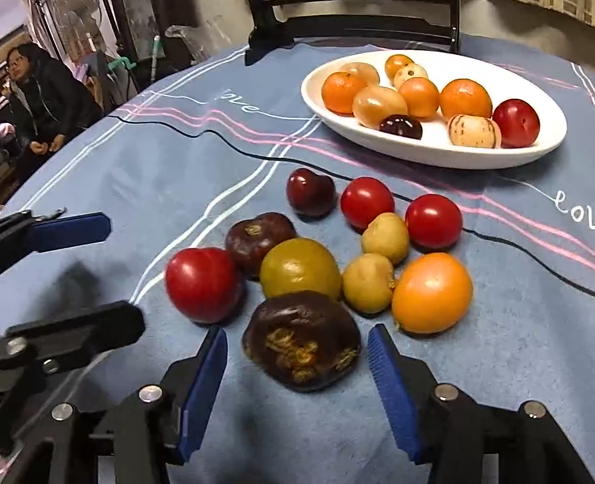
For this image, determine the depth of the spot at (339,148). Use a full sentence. The z-distance from the camera to the spot at (339,148) is 242 mm.
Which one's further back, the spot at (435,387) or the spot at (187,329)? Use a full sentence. Comparing the spot at (435,387) with the spot at (187,329), the object at greater depth is the spot at (187,329).
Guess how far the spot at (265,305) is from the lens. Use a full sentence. The estimated depth of the spot at (265,305) from the camera is 118 mm.
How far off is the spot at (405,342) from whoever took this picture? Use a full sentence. The z-distance from the camera to the spot at (405,342) is 134 mm.
